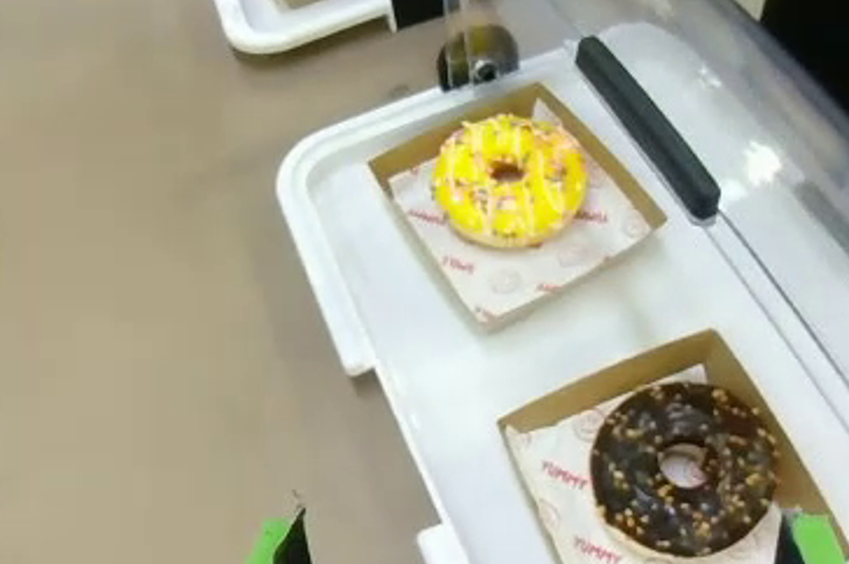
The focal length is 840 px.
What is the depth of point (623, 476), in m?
0.402
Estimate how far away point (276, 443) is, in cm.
45.4
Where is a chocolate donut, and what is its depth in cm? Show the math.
Position in the image: (677, 418)
Edge pixels: (591, 469), (775, 469)
Size in pixels = 775 - 591 = 184 px
Physical size ≈ 9.1 cm
Distance from the camera = focal length * physical size / size in pixels = 840 * 9.1 / 184 = 41.5 cm
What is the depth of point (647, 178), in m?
0.530
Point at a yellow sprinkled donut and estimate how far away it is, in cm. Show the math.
Position in the image: (511, 173)
Edge pixels: (434, 180), (586, 180)
Size in pixels = 586 - 434 = 152 px
Physical size ≈ 9.2 cm
Distance from the camera = focal length * physical size / size in pixels = 840 * 9.2 / 152 = 50.8 cm
